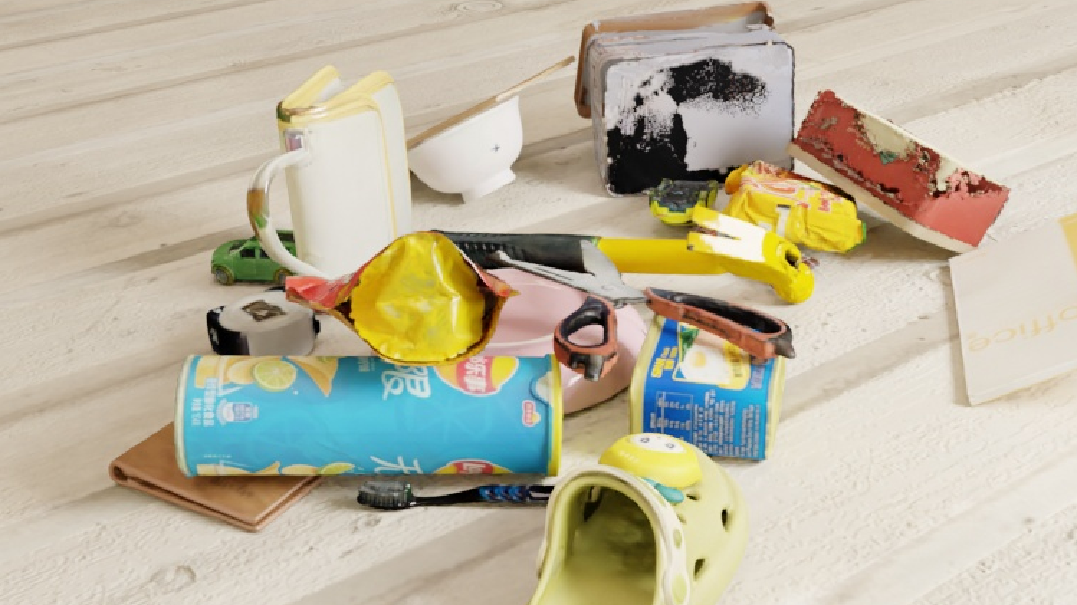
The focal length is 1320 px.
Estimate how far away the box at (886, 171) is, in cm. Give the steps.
Edges: (801, 121), (990, 227)
True size parallel to the image plane: about 17.0 cm
Size in pixels = sqrt((990 - 801)^2 + (227 - 121)^2) = 217 px
Distance = focal length * true size / size in pixels = 1320 * 17.0 / 217 = 103.4 cm
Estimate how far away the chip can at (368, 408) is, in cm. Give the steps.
Edges: (176, 416), (564, 416)
True size parallel to the image plane: about 22.0 cm
Size in pixels = 564 - 176 = 388 px
Distance = focal length * true size / size in pixels = 1320 * 22.0 / 388 = 74.8 cm
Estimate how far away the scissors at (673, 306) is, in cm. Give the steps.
Edges: (491, 256), (793, 355)
True size parallel to the image plane: about 19.5 cm
Size in pixels = sqrt((793 - 491)^2 + (355 - 256)^2) = 318 px
Distance = focal length * true size / size in pixels = 1320 * 19.5 / 318 = 80.9 cm
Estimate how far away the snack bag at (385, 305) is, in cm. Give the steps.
Edges: (285, 292), (514, 292)
True size parallel to the image plane: about 13.8 cm
Size in pixels = 514 - 285 = 229 px
Distance = focal length * true size / size in pixels = 1320 * 13.8 / 229 = 79.5 cm
